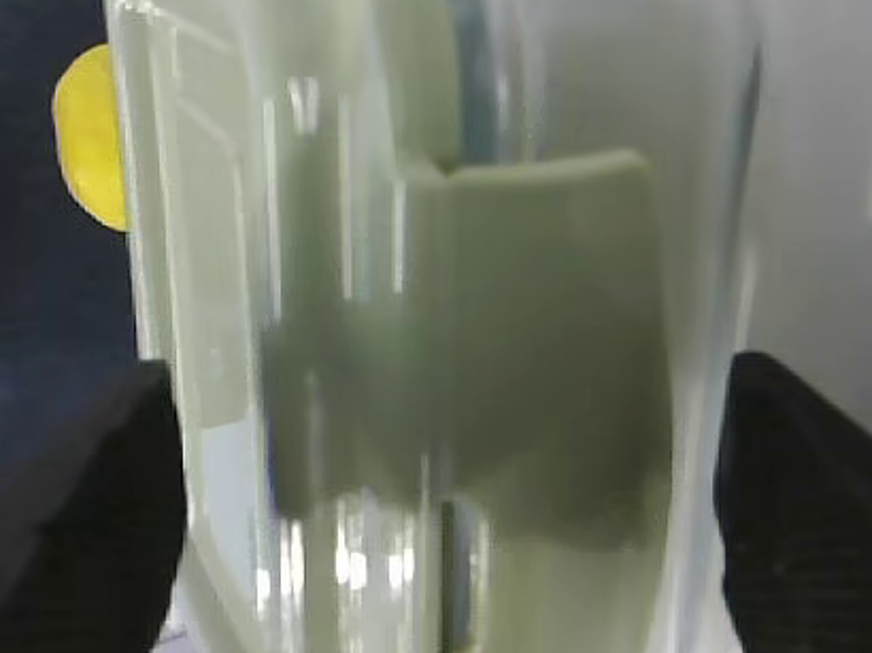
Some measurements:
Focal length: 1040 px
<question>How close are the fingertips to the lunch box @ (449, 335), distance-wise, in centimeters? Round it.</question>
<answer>The gap from the gripper tips to the lunch box @ (449, 335) is around 3 centimeters.</answer>
